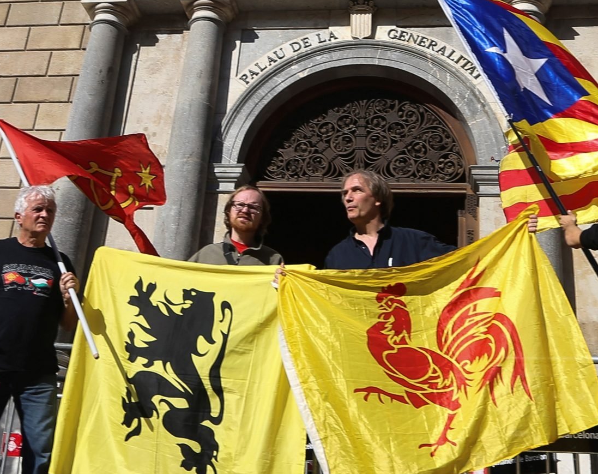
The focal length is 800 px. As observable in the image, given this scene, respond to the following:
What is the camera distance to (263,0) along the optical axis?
10019 mm

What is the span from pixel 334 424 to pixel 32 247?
2311mm

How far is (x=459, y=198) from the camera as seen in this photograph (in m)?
9.39

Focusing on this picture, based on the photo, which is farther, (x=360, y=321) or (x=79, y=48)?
(x=79, y=48)

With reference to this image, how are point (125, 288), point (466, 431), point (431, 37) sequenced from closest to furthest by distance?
point (466, 431) < point (125, 288) < point (431, 37)

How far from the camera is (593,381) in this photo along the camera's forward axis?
14.3 ft

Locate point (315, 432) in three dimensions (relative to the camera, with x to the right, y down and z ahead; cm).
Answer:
(9, 105, 426)

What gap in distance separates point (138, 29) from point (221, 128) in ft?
6.58

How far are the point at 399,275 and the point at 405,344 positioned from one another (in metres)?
0.41

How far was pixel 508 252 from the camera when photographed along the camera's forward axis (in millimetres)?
4813

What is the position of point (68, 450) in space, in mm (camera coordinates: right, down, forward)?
(-1349, 1252, 4694)

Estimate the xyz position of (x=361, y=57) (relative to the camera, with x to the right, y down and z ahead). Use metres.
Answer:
(0.76, -2.18, 9.69)

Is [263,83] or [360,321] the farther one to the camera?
[263,83]

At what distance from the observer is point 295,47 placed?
9.98 meters

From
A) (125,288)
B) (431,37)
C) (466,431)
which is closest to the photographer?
(466,431)

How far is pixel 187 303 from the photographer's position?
16.5 feet

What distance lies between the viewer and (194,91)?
953 cm

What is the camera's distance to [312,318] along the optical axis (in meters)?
4.65

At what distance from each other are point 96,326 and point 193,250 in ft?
13.0

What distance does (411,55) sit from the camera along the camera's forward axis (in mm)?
9596

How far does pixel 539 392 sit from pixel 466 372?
416 millimetres

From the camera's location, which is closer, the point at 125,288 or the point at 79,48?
the point at 125,288

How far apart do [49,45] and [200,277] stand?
6.93 m
